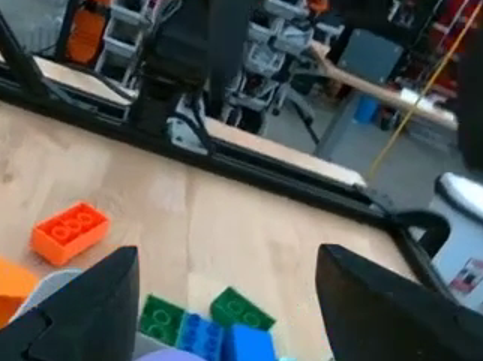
Should you shift left or right to be lined up with the green brick at (234, 310)?
Right.
tcp to the green brick at (234, 310) along the approach axis, how far
228 millimetres.
